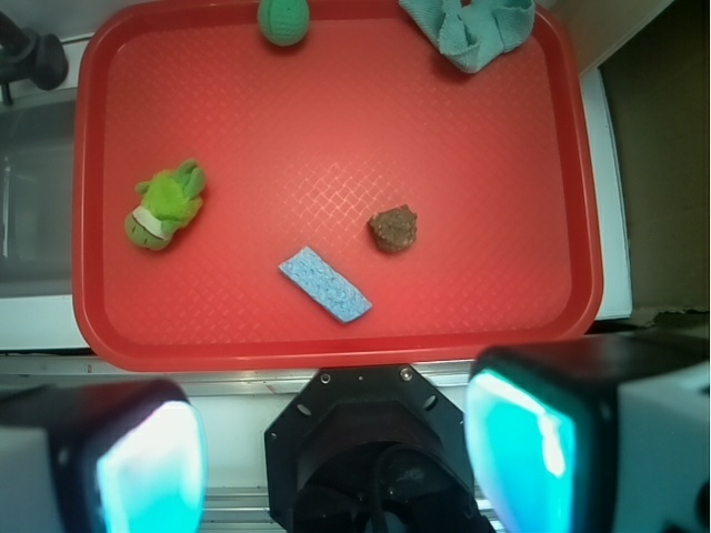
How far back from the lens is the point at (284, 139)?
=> The depth of the point at (284, 139) is 289 millimeters.
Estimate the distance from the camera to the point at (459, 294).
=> The point at (459, 294) sits 285 millimeters from the camera.
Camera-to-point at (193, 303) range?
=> Looking through the camera, the point at (193, 303) is about 280 millimeters away.
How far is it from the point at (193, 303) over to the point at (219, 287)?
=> From the point at (193, 303) to the point at (219, 287) it is 24 millimeters.
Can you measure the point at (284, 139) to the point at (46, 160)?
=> As the crow flies, the point at (284, 139) to the point at (46, 160) is 203 millimeters.
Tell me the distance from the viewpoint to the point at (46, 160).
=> Seen from the camera, the point at (46, 160) lies at a depth of 288 millimeters.
